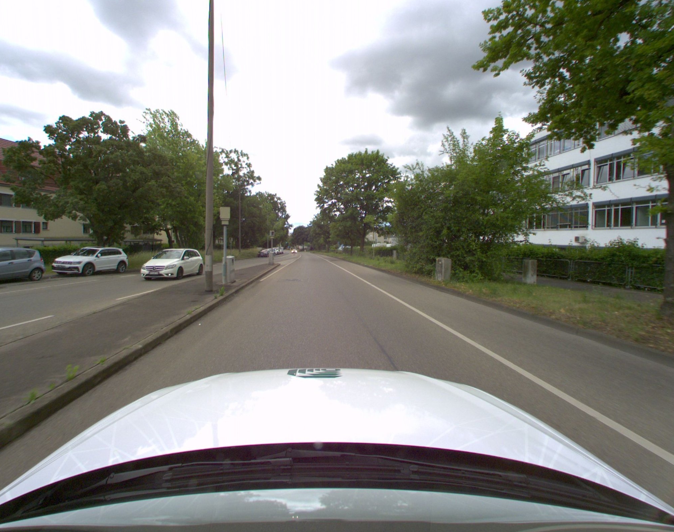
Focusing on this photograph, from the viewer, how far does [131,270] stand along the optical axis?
71.3 ft

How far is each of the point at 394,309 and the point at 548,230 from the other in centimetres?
3371

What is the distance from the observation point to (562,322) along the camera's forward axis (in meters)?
6.45

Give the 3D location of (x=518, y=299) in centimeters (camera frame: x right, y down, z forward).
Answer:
(459, 81, 881)

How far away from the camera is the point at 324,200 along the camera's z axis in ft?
141

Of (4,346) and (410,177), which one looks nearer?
(4,346)

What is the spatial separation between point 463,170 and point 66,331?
12789 mm

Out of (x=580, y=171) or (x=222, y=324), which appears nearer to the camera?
(x=222, y=324)

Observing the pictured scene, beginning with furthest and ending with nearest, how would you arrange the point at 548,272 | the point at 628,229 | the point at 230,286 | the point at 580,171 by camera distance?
the point at 628,229, the point at 548,272, the point at 580,171, the point at 230,286

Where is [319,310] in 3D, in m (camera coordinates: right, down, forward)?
(-0.46, 1.05, 7.91)

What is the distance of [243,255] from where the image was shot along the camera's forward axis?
156 feet

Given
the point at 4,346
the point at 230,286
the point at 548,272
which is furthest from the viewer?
the point at 548,272

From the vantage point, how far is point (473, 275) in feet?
43.6

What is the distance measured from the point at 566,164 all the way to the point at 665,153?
1249 inches

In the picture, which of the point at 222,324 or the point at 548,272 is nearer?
the point at 222,324

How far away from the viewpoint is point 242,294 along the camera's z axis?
10.5 meters

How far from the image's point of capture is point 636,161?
6.37 m

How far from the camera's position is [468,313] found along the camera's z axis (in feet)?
25.4

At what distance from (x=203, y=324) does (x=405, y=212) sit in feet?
39.7

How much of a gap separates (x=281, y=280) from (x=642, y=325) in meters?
11.5

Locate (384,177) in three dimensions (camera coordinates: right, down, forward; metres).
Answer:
(5.58, -10.59, 39.36)

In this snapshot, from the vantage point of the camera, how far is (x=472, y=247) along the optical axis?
13292 millimetres

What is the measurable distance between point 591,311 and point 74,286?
16806mm
